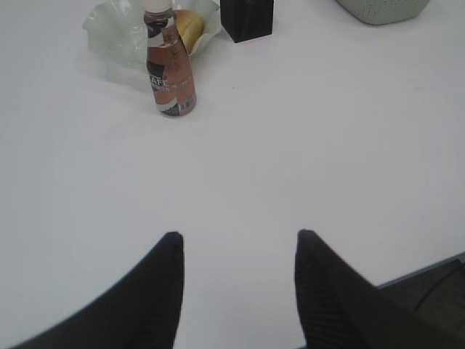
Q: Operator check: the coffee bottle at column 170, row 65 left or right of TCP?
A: Aligning the TCP with the coffee bottle at column 170, row 65 requires a shift to the left.
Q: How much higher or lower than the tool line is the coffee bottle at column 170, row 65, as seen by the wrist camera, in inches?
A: Measured in the wrist cam image, the coffee bottle at column 170, row 65's vertical distance from the end effector's aim line is 1.0 inches up.
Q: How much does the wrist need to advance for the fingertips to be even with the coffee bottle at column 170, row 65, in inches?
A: The along-axis distance from the fingertips to the coffee bottle at column 170, row 65 works out to 14.0 inches.
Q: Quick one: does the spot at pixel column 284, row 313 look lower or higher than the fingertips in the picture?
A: The spot at pixel column 284, row 313 is lower in the picture.
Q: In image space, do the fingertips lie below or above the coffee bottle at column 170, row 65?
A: In the picture, the fingertips are below the coffee bottle at column 170, row 65.
